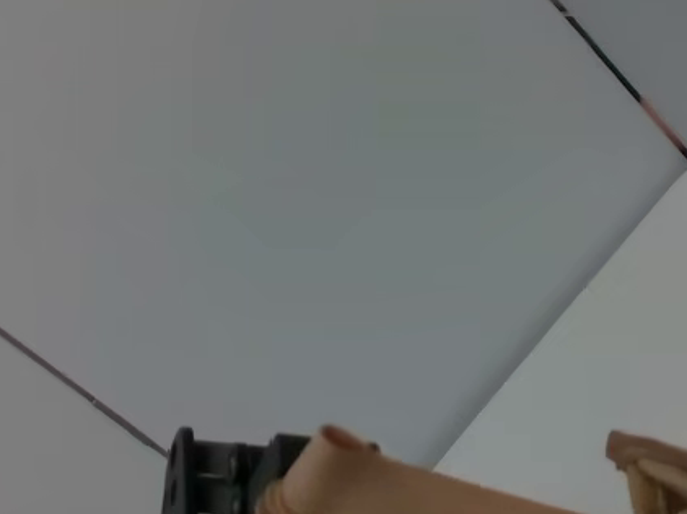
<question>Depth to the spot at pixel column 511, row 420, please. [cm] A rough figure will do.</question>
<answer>About 66 cm.</answer>
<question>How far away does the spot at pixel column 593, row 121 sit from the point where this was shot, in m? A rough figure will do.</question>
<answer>About 0.69 m.</answer>
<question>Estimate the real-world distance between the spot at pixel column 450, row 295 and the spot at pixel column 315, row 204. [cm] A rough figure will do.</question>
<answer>About 12 cm.</answer>
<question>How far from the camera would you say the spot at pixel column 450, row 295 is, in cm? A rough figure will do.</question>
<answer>About 68 cm.</answer>
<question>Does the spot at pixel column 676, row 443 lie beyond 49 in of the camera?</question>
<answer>No.</answer>
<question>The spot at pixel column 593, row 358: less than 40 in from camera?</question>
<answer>Yes.</answer>
